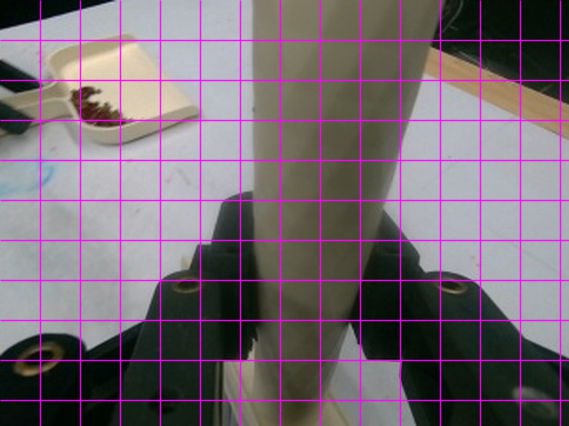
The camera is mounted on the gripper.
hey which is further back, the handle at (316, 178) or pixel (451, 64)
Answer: pixel (451, 64)
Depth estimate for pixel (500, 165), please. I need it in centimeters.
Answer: 33
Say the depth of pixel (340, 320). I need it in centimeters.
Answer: 9
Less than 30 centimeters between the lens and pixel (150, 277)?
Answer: yes
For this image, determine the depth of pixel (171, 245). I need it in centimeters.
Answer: 26
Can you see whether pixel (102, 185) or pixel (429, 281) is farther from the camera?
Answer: pixel (102, 185)
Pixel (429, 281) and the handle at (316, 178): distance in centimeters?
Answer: 3
